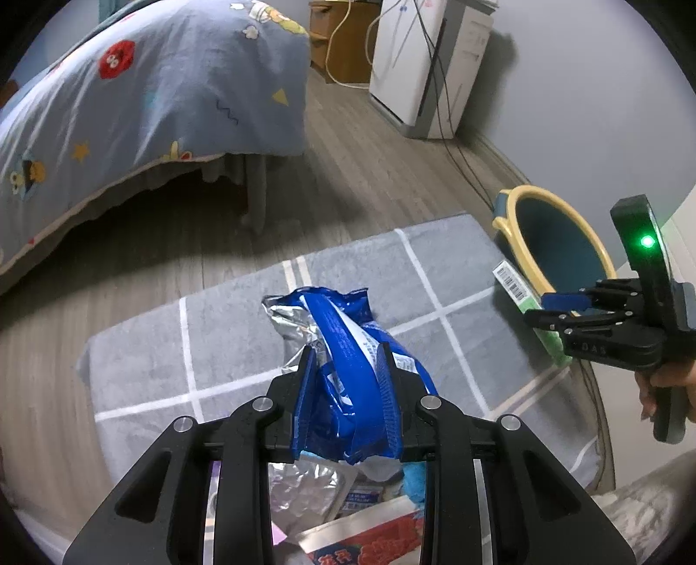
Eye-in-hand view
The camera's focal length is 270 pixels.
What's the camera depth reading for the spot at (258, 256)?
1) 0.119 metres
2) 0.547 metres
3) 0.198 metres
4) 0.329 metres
2)
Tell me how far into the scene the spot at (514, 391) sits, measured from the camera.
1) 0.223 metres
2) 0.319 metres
1)
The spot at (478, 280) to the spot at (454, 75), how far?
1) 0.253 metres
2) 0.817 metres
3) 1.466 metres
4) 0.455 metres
2)
